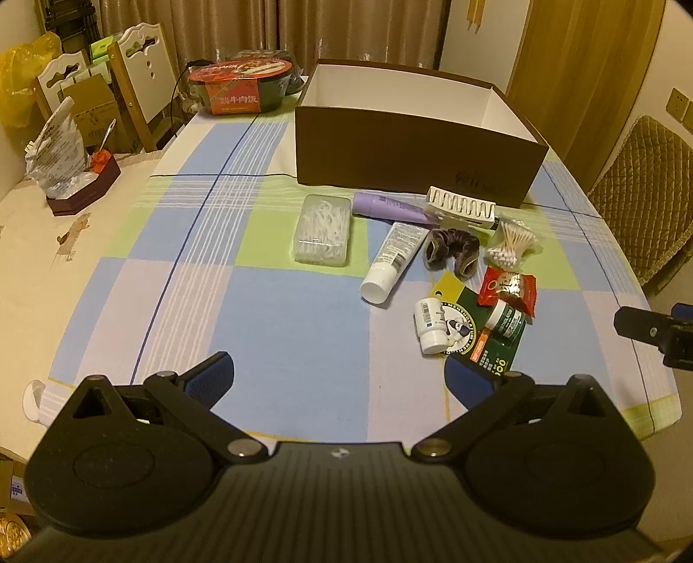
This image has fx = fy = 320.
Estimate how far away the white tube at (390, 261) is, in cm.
32.0
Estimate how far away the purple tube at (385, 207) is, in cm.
39.3
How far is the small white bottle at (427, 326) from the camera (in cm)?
29.8
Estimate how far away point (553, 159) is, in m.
0.563
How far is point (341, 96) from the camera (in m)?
0.544
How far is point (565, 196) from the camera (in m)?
0.477
